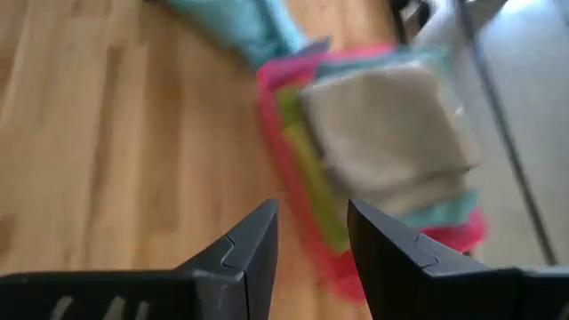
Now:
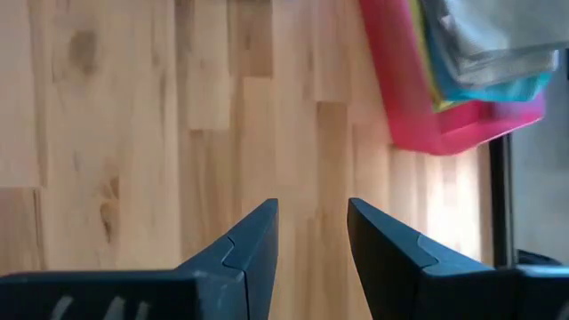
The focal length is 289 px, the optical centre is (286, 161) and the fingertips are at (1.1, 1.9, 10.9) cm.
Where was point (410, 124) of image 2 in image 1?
[324, 264]
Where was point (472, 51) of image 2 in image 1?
[364, 189]
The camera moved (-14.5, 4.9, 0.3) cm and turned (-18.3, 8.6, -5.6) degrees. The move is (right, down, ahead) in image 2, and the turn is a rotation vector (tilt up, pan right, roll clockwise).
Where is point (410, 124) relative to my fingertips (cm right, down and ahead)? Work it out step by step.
Same point in image 1: (324, 264)
Lens distortion: small
Corrected for the turn = (324, 264) rotated by (18.3, -8.6, 5.6) degrees = (274, 168)
Disparity in x = 274 − 410 = -136 px
Pixels from centre = 274 − 286 = -12 px
Depth = (focal length × move right − pixels from centre × move ahead) ÷ disparity = (289 × (-14.5) − (-12) × 0.3) ÷ (-136) = (-4190.5 − (-3.6)) ÷ (-136) = -4186.9 ÷ (-136) = 30.8 cm
Right of the camera = (x − centre x) × depth ÷ focal length = (410 − 286) × 30.8 ÷ 289 = 13.2 cm
Down from the camera = (y − centre y) × depth ÷ focal length = (124 − 161) × 30.8 ÷ 289 = -3.9 cm
Offset = (right, down, depth) − fingertips = (13.2, -3.9, 30.8) − (1.1, 1.9, 10.9) = (12.1, -5.8, 19.9) cm
Would the fingertips close on that exact spot? no
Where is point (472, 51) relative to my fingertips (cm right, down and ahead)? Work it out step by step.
Same point in image 1: (364, 189)
Lens distortion: small
Corrected for the turn = (364, 189) rotated by (18.3, -8.6, 5.6) degrees = (321, 101)
Disparity in x = 321 − 472 = -151 px
Pixels from centre = 321 − 286 = 35 px
Depth = (focal length × move right − pixels from centre × move ahead) ÷ disparity = (289 × (-14.5) − 35 × 0.3) ÷ (-151) = (-4190.5 − 10.5) ÷ (-151) = -4201 ÷ (-151) = 27.8 cm
Right of the camera ≈ 18.1 cm
Down from the camera ≈ -10.7 cm
Offset = (right, down, depth) − fingertips = (18.1, -10.7, 27.8) − (1.1, 1.9, 10.9) = (17.0, -12.6, 16.9) cm
Would the fingertips close on that exact spot? no
